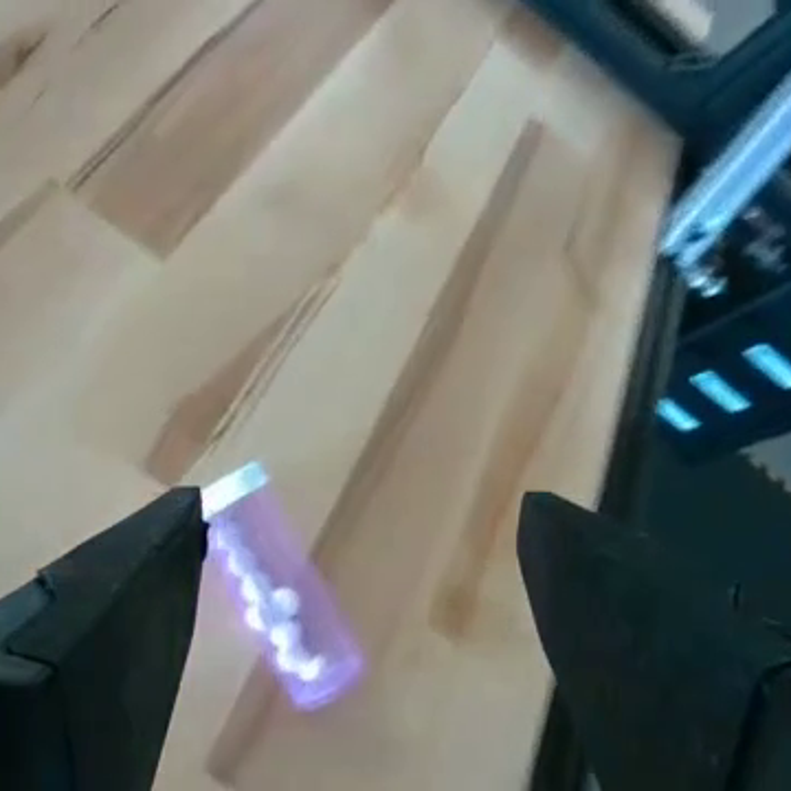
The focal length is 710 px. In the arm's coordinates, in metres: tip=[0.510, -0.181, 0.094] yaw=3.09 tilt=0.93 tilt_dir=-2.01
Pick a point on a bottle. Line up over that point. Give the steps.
Bottle: pixel (273, 592)
Going straight down, the gripper lands at: (183, 628)
Gap right in the picture ≈ 0.021 m
Gap up in the picture ≈ 0.010 m
Picture right, in the arm's axes = (cos(yaw), sin(yaw)) = (cos(3.09), sin(3.09)) = (-0.999, 0.052)
Picture up, in the arm's axes = (-sin(yaw), cos(yaw)) = (-0.052, -0.999)
Move = gap right · picture right + gap up · picture up = 0.021 · (-0.999, 0.052) + 0.010 · (-0.052, -0.999) = (-0.021, -0.009) m
New position = tip + move = (0.510, -0.181) + (-0.021, -0.009) = (0.489, -0.190) m
Distance to move = √((-0.021)² + (-0.009)²) = 0.023 m
Lined up already (within 0.02 m)? 0.023 ≥ 0.02, so no
